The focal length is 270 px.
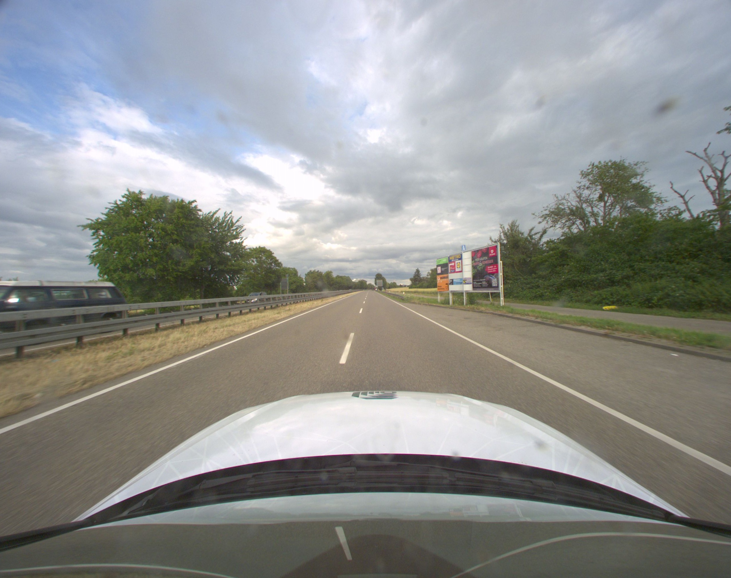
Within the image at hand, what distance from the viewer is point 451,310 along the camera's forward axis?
59.0 feet

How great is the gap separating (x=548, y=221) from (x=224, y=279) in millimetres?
38529

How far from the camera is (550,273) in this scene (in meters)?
22.5

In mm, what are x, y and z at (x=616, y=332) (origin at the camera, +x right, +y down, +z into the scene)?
(6861, 1227, 7635)

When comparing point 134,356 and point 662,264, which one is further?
point 662,264

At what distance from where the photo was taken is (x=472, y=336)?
860cm

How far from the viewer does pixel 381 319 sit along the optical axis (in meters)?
13.6

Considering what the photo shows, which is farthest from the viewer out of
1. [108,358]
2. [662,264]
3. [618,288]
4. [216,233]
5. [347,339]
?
[216,233]

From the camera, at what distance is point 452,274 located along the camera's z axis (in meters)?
21.3

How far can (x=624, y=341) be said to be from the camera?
697 cm

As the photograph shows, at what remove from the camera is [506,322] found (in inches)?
449

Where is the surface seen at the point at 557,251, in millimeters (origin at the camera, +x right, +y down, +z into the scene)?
(15395, -2881, 22513)

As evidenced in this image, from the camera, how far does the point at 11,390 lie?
4015mm

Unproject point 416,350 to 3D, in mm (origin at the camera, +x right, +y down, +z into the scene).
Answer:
(1149, 1534, 6800)

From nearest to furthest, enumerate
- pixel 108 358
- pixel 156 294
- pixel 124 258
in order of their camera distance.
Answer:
pixel 108 358 < pixel 124 258 < pixel 156 294

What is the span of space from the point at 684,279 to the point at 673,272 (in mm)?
1570

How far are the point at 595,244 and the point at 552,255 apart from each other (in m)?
2.88

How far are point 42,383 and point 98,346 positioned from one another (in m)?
3.77

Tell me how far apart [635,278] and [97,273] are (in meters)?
38.8

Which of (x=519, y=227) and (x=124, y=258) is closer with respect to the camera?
(x=124, y=258)

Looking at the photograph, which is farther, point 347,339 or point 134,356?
point 347,339

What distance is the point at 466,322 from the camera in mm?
12024

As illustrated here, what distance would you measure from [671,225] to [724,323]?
371 inches
